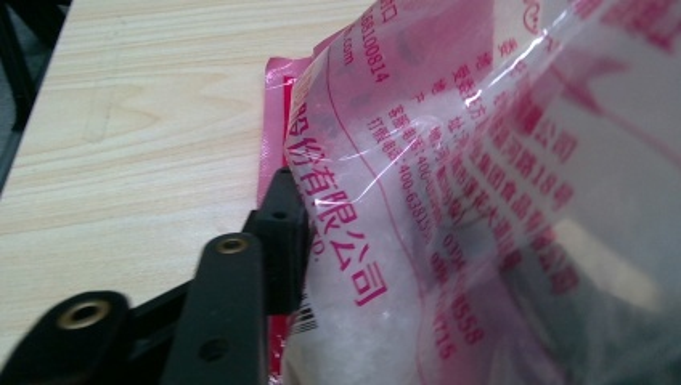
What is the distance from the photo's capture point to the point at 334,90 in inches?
4.15

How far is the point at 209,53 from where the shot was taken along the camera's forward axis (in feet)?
0.58

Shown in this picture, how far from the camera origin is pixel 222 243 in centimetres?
7.2

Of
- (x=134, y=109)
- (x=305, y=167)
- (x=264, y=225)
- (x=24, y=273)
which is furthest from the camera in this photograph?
(x=134, y=109)

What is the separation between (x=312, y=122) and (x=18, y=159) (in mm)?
136

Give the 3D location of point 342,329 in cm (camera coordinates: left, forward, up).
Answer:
(-0.1, 8.6, -3.4)

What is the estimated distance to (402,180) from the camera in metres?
0.10

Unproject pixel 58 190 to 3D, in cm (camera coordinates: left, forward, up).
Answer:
(11.4, 14.0, 0.1)

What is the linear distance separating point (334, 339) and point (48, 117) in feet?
0.55

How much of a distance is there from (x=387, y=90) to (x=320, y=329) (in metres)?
0.07

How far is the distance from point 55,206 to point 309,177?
0.11 m

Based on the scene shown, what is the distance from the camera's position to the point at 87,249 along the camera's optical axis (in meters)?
0.13

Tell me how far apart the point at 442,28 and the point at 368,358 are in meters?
0.09

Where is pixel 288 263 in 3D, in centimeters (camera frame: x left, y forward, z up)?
(1.2, 7.9, -1.6)

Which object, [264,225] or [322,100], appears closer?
[264,225]

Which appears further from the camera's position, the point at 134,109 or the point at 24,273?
the point at 134,109

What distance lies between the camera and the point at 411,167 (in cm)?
9.4

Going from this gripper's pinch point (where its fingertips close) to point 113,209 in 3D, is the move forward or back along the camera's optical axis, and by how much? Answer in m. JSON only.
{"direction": "forward", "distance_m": 0.022}

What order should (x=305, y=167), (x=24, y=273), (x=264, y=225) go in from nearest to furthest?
(x=264, y=225) → (x=305, y=167) → (x=24, y=273)

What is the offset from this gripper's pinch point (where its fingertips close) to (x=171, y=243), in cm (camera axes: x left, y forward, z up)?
(7.2, 1.4, -1.1)

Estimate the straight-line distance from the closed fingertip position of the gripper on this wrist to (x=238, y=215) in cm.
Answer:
5.2

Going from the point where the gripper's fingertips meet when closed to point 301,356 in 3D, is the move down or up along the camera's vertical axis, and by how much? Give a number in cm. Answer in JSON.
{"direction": "down", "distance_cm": 3.3}

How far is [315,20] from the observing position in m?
0.19

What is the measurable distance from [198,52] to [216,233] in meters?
0.10

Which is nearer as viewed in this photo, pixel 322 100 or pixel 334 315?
pixel 334 315

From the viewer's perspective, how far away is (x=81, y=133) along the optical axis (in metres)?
0.15

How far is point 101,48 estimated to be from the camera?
181 millimetres
